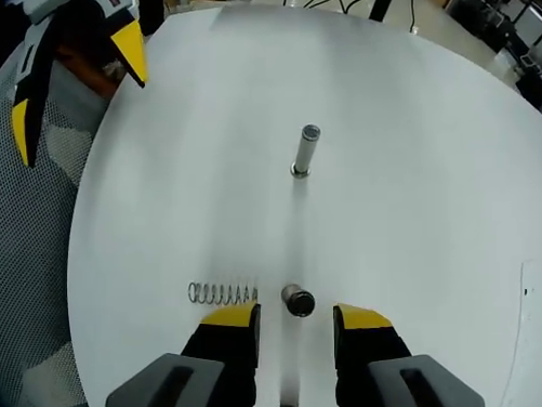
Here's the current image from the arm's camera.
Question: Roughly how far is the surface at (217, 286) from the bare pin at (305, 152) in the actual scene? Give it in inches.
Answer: 4.7 inches

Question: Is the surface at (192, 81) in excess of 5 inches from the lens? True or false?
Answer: true

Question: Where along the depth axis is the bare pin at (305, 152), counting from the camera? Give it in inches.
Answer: 6.1 inches

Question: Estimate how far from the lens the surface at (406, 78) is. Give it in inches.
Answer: 9.6 inches

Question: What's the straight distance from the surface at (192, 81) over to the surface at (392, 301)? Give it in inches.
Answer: 12.1 inches

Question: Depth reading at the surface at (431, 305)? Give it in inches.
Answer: 6.3 inches

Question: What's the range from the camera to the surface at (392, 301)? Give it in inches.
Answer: 6.4 inches

